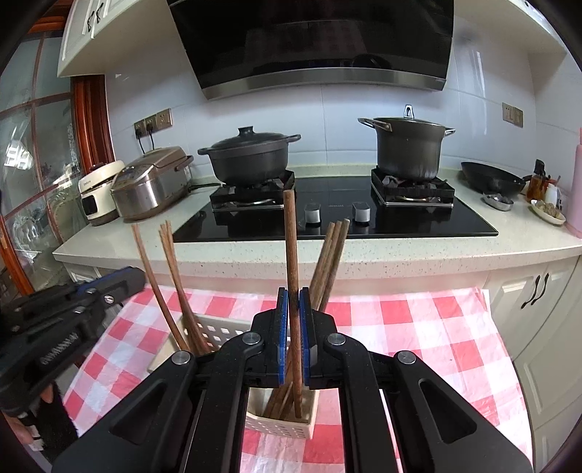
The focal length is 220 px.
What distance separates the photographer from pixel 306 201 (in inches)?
23.35

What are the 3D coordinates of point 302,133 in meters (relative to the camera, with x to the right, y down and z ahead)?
(0.037, -0.417, 0.805)

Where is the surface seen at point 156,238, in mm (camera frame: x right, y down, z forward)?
(-358, -7, 513)

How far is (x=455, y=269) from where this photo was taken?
0.334 meters

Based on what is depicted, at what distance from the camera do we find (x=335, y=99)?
2.355 feet

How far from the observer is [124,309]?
1.358 ft

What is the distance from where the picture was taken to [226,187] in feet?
1.975

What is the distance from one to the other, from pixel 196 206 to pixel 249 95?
490mm

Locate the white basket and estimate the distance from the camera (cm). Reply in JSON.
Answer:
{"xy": [280, 424], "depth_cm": 14.6}

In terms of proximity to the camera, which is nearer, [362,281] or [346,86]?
[362,281]

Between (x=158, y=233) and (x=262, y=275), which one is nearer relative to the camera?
(x=262, y=275)

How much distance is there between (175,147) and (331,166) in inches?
24.41

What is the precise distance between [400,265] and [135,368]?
503 millimetres

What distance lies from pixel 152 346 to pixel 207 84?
0.819m

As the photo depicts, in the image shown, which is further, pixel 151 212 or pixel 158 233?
pixel 151 212

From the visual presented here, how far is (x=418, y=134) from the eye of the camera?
0.431 m

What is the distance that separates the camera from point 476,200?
53.6 cm

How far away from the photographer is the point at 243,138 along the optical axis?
1.754ft
